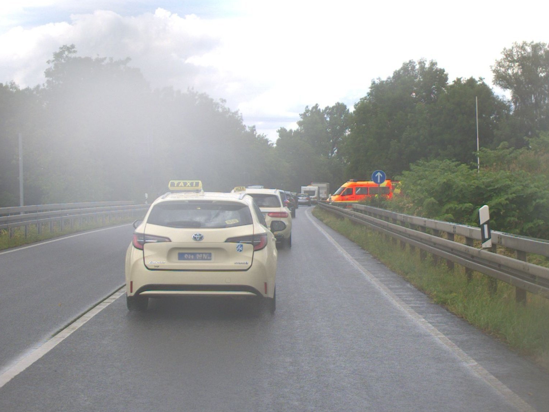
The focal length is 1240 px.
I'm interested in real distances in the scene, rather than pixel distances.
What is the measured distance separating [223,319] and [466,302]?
3921mm

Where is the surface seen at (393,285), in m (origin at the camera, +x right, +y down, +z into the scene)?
(1.87, 1.24, 19.55)

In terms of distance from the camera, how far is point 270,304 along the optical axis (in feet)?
45.3

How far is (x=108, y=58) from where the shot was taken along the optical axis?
75053 mm

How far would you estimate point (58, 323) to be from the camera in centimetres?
1358

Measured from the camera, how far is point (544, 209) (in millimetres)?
39821

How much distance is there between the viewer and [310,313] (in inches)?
594

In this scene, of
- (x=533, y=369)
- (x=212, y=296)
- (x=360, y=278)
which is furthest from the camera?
(x=360, y=278)

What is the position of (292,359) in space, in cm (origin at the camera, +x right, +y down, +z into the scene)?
(16, 136, 1106)

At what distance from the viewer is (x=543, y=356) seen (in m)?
11.2

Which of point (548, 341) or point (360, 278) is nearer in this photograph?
point (548, 341)

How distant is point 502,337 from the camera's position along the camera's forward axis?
1274 cm

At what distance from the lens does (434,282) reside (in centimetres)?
1918

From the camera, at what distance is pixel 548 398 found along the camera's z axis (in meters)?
9.14

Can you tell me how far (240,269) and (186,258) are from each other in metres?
0.60

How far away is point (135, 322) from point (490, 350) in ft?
13.2

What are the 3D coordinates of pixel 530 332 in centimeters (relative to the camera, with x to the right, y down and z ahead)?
(247, 121, 1199)

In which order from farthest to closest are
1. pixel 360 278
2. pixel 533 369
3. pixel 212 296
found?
pixel 360 278 → pixel 212 296 → pixel 533 369

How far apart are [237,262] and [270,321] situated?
0.77 metres

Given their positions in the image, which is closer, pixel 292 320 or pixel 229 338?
pixel 229 338

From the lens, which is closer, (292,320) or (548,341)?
(548,341)

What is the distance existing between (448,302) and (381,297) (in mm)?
1272

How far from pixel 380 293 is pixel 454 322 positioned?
12.9ft
